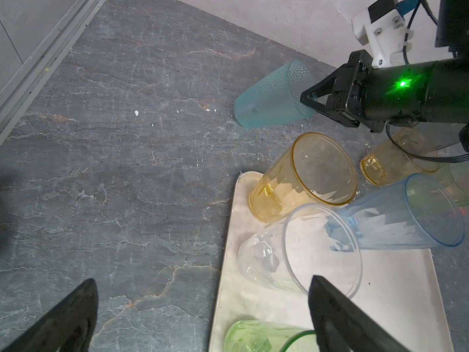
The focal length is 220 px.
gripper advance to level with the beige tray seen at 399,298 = 16.7 cm.
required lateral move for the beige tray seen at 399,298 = Right.
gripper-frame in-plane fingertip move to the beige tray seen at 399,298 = 31.4 cm to the right / 24.8 cm down.
